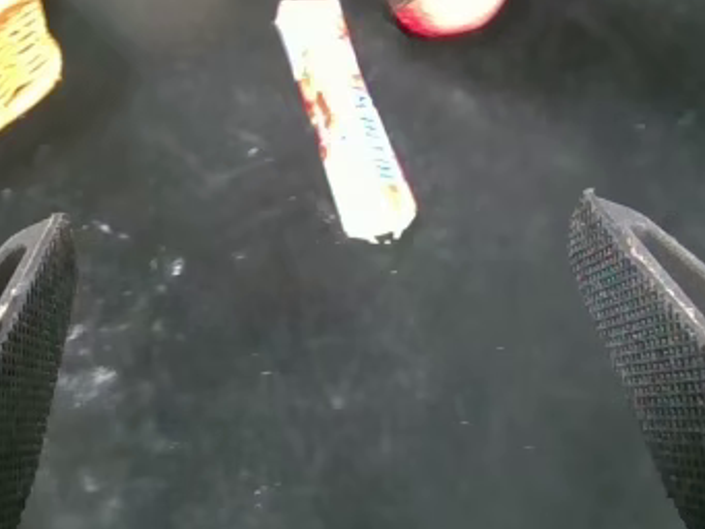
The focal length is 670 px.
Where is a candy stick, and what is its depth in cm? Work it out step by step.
Position in the image: (342, 116)
Endpoints: (312, 128), (375, 107)
Size in the image = √((375 - 312)² + (128 - 107)²) = 66 px
Physical size ≈ 3.1 cm
Depth = focal length · physical size / size in the image = 670 · 3.1 / 66 = 31.5 cm
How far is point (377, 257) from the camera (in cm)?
30.1
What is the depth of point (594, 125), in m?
0.350
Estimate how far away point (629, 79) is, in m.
0.366
